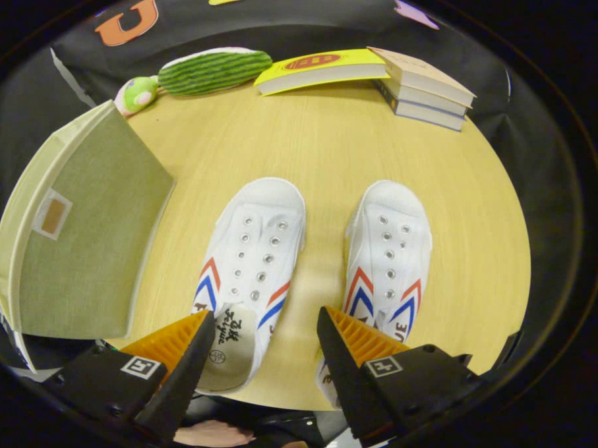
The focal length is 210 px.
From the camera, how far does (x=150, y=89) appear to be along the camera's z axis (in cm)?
35.7

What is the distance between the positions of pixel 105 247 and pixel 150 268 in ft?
0.245

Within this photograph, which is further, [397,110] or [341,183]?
[397,110]

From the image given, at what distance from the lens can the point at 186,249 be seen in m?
0.224

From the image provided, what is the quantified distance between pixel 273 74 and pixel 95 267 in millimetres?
495

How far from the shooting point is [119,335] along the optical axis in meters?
0.156

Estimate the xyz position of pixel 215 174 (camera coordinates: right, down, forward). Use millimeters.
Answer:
(-115, -82, 275)

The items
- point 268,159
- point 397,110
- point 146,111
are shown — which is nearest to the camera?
point 268,159

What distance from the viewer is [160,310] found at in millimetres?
190

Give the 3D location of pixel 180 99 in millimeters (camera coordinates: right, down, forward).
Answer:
(-306, -403, 417)

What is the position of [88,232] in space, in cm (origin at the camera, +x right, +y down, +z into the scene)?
(-19.8, 0.8, 12.6)

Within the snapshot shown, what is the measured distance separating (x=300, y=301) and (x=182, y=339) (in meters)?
0.128

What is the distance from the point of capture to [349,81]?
1.357 ft

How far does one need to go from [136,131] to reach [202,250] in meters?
0.448

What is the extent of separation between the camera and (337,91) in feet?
1.276

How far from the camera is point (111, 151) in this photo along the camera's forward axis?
0.140m

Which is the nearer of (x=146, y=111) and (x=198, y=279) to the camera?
(x=198, y=279)

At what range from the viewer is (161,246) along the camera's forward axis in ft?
0.747

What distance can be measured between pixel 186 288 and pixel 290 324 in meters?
0.122

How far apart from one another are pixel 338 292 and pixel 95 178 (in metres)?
0.278

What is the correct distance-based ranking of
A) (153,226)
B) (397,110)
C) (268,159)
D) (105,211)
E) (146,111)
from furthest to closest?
(146,111) > (397,110) > (268,159) > (153,226) > (105,211)

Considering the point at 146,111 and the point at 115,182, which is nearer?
the point at 115,182

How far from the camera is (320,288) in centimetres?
20.2
